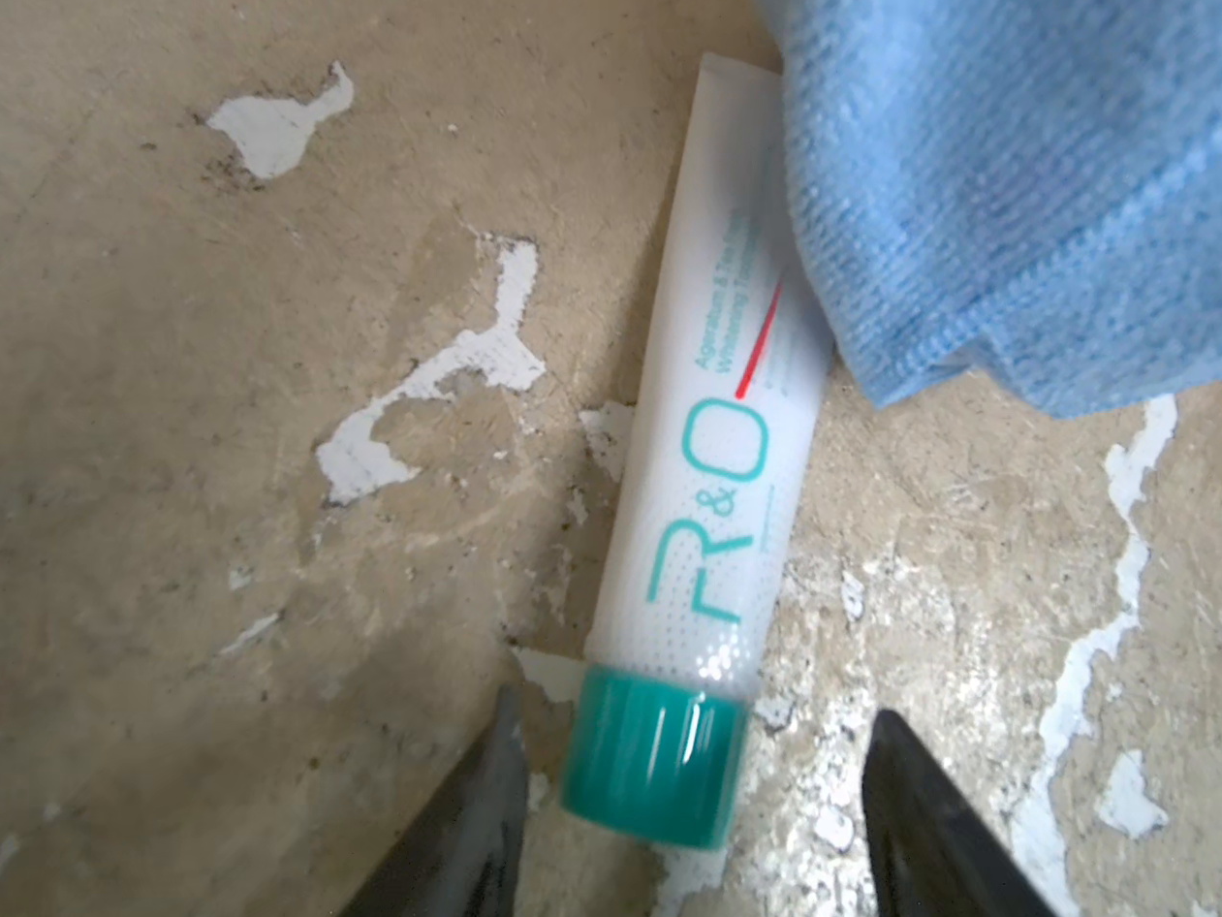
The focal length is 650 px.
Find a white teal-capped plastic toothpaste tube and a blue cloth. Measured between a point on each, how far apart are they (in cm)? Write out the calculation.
White teal-capped plastic toothpaste tube: pixel (740, 342), depth ≈ 12.4 cm
Blue cloth: pixel (1211, 76), depth ≈ 6.3 cm
Offset across the image ≈ 4.7 cm
Depth offset = 12.4 − 6.3 = 6.1 cm
Straight-line distance = √(offset across the image² + depth offset²) = √(4.7² + 6.1²) = 7.7 cm
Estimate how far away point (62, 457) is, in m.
0.117
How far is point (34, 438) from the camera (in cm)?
11.7
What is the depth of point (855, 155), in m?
0.090
